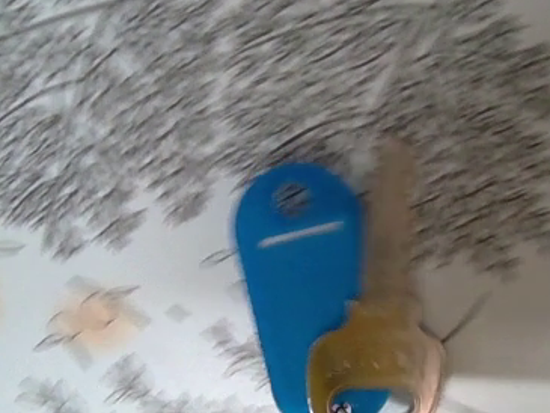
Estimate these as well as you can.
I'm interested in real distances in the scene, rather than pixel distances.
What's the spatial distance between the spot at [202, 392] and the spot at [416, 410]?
about 43 millimeters
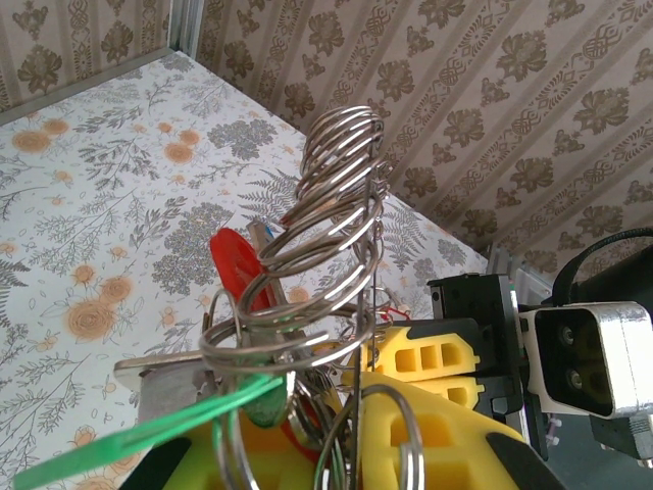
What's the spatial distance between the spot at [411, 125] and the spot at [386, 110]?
about 52 millimeters
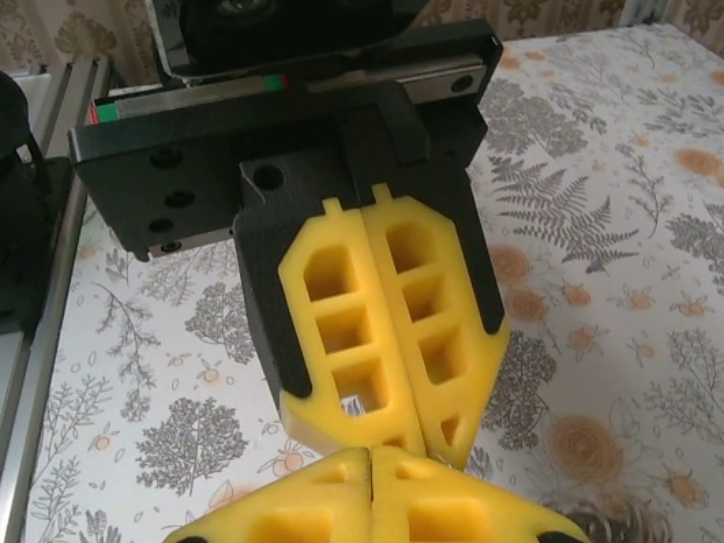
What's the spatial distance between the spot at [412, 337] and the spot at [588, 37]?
about 691 millimeters
